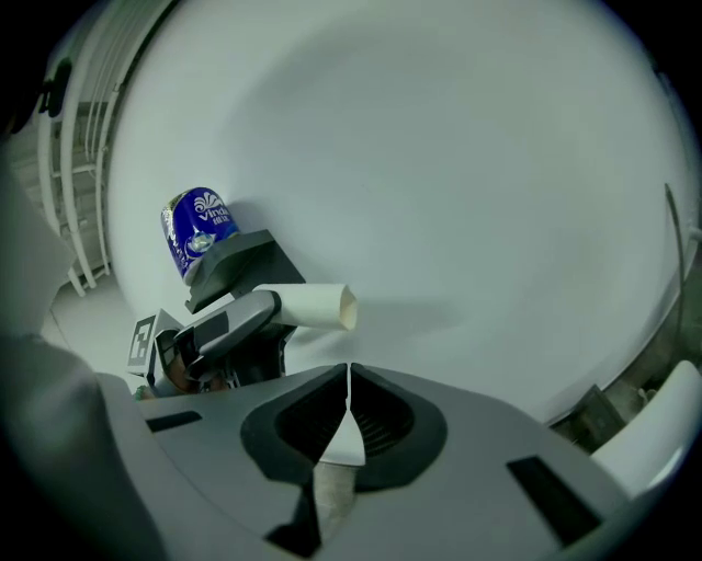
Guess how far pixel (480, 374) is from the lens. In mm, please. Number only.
229

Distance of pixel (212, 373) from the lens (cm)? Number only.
12.3

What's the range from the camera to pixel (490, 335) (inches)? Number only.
7.8

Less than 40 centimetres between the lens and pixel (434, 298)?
Yes.

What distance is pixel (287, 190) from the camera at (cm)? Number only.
18.8

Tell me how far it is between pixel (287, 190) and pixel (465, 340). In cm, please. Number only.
32.5

